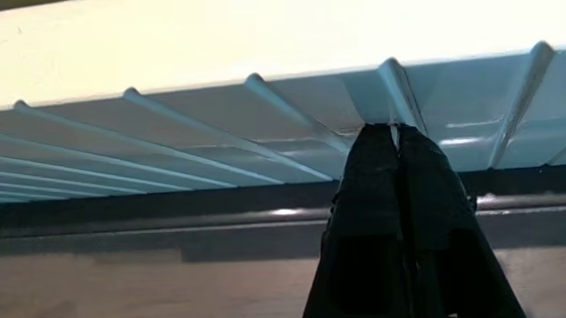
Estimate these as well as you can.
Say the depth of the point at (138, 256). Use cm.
57.1
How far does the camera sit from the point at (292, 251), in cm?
52.3
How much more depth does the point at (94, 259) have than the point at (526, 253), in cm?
12.9
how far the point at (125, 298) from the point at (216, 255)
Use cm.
10.7
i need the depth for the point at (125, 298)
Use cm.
57.0
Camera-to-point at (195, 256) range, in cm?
55.2
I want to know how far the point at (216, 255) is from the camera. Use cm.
54.6
